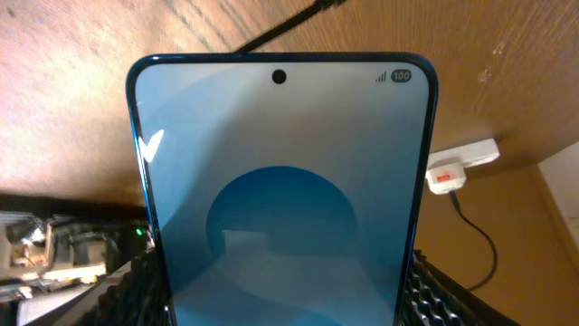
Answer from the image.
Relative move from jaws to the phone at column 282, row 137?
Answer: 0.1 cm left; 4.5 cm up; 0.1 cm back
